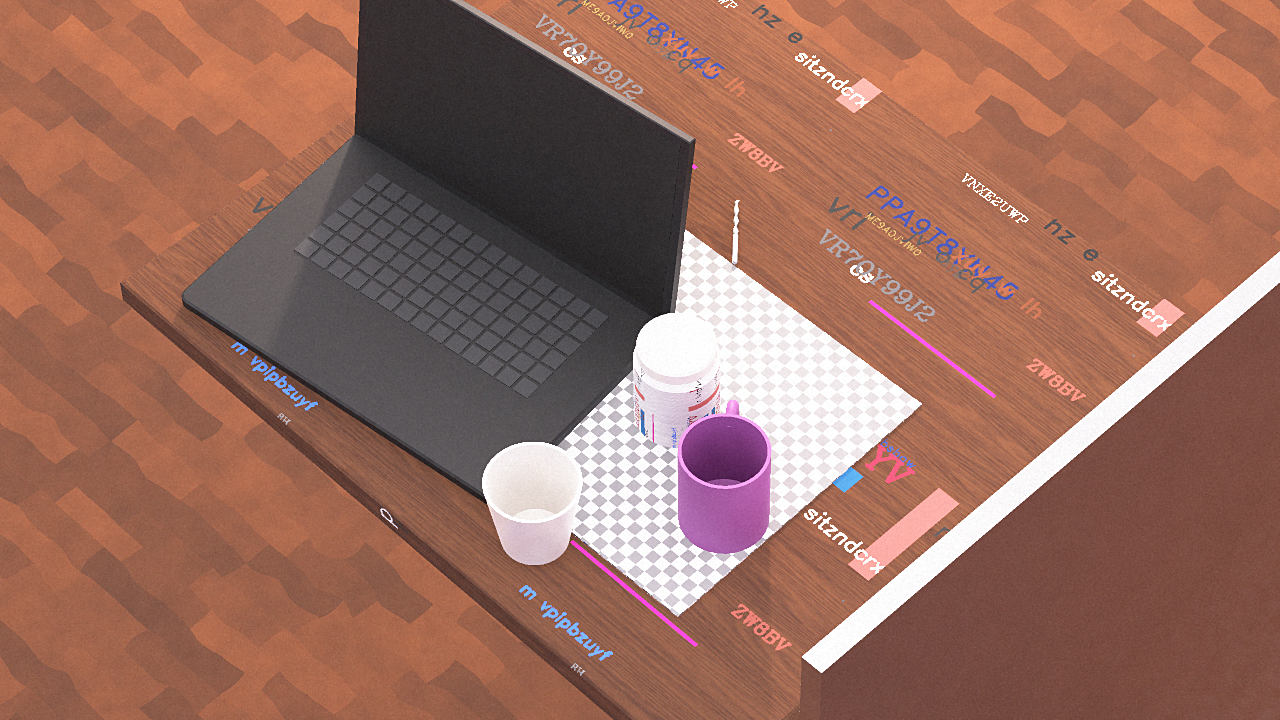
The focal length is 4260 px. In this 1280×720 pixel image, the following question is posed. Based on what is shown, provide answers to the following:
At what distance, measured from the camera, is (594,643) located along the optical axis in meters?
3.481

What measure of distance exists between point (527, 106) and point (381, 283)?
0.693ft

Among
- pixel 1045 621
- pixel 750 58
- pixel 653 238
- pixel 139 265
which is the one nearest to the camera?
pixel 1045 621

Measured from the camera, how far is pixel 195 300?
3.684 meters

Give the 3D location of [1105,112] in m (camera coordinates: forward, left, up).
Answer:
(4.815, -0.526, 0.279)

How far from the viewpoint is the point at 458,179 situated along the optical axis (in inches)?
147.13

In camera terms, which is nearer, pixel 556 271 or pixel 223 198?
pixel 556 271

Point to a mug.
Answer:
[724, 482]

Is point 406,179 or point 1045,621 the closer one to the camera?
point 1045,621

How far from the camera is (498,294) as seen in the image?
3.684 metres

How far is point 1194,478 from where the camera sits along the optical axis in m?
3.431

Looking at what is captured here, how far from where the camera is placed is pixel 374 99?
3.751 metres

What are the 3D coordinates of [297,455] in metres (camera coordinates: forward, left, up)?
(4.534, 0.364, -0.102)

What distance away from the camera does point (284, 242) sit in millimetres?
3723

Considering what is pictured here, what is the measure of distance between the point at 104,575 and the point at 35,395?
25.3 centimetres

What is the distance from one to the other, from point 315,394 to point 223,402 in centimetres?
95.5

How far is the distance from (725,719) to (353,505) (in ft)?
3.708

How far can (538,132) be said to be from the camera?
3.627 m
